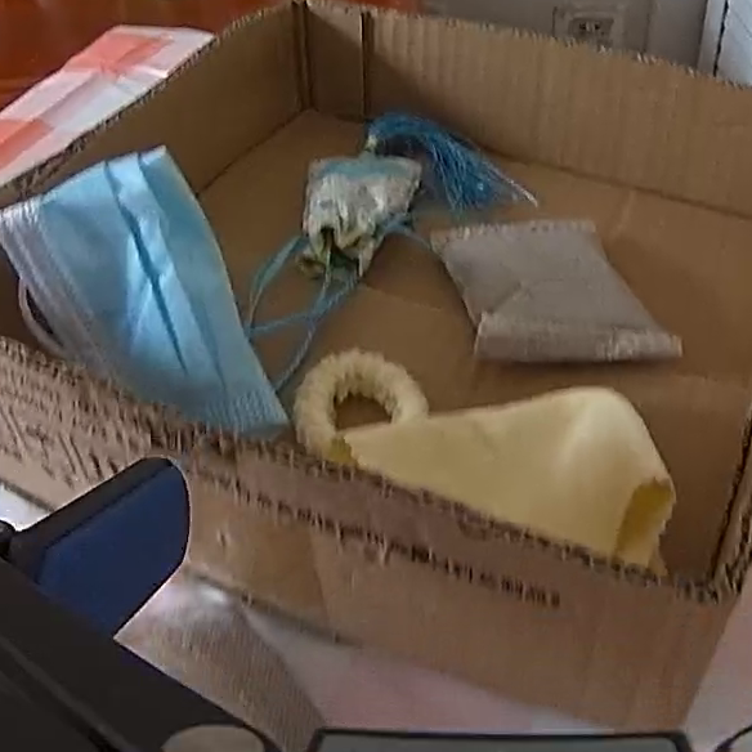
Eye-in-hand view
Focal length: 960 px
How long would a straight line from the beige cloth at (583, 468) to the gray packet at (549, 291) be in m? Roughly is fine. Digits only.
0.08

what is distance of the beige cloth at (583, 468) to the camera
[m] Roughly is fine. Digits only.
0.27

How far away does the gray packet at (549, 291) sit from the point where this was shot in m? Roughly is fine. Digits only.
0.33

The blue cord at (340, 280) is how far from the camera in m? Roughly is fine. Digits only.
0.35

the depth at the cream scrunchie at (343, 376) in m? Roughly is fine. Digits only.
0.30

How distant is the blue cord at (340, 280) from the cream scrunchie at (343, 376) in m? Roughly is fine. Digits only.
0.06

